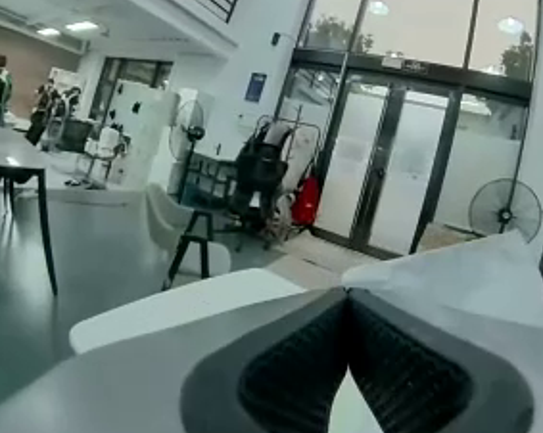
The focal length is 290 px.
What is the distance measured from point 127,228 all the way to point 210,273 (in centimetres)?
186.8

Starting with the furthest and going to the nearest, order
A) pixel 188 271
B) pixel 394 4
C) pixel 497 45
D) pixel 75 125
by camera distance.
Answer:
1. pixel 75 125
2. pixel 394 4
3. pixel 497 45
4. pixel 188 271

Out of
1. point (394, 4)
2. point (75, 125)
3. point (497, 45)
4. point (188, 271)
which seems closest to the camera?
point (188, 271)

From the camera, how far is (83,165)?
5.214m

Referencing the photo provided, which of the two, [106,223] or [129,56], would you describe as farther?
[129,56]

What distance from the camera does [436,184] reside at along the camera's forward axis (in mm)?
3162

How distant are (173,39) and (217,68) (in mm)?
1112

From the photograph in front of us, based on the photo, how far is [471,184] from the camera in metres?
2.946

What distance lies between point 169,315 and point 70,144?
18.035 ft

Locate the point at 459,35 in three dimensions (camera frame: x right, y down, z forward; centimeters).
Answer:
(239.4, -232.1, 274.5)

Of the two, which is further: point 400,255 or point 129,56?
point 129,56

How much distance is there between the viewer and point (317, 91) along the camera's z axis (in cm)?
387.1

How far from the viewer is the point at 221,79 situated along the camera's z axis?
170.99 inches

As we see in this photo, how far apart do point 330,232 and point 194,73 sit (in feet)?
11.454

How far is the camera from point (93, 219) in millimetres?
2973

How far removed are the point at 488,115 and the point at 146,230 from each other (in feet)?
13.686

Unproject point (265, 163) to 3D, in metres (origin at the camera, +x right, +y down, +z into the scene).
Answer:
(-0.065, -0.507, 2.815)

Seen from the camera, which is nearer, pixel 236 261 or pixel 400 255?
pixel 236 261

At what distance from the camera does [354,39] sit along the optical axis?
349.1cm

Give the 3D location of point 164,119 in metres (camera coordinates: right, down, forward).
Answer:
(-1.723, -1.441, 4.374)

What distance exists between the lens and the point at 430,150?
315.1cm

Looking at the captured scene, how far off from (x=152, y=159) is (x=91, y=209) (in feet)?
5.089

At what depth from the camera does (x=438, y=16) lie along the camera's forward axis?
9.357 feet
